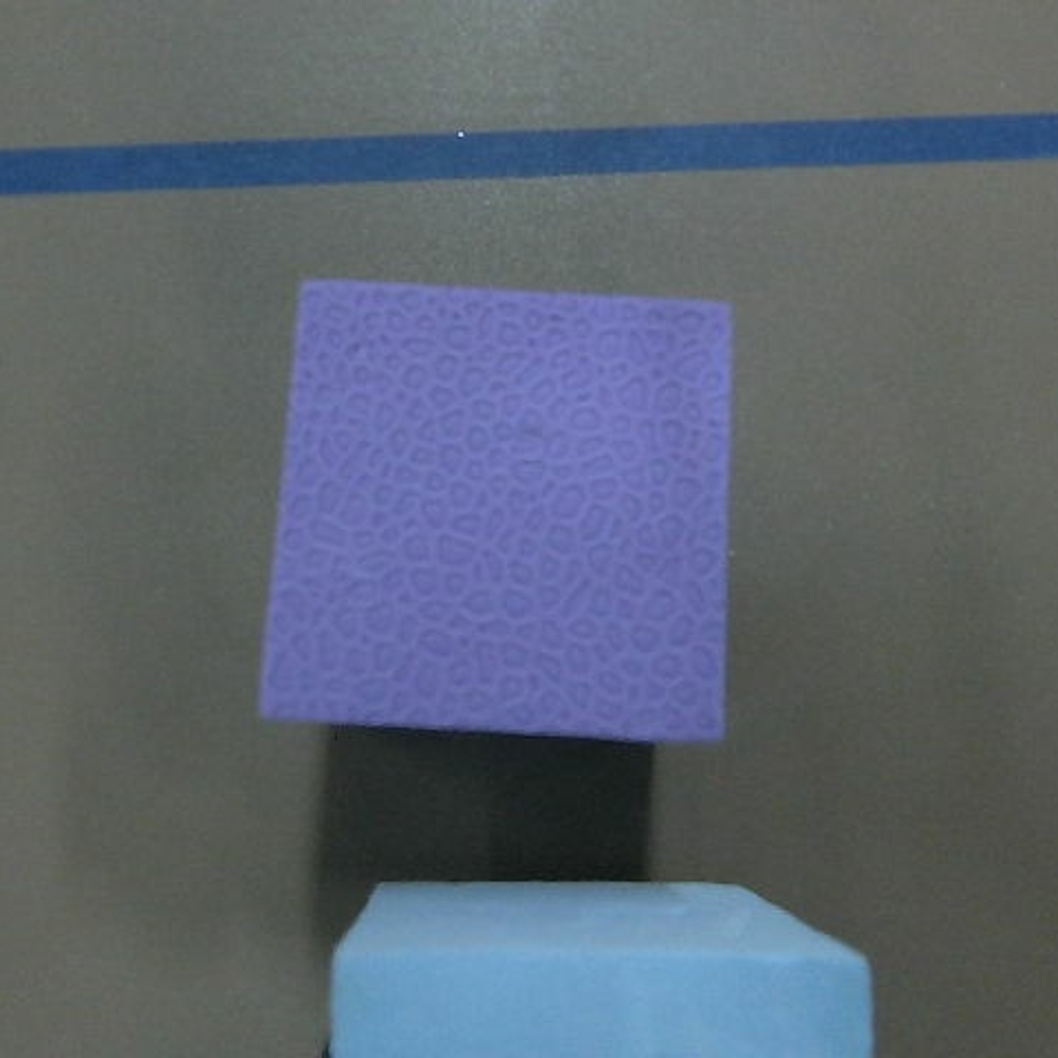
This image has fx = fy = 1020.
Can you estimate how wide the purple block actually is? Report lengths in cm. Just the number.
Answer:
6.0
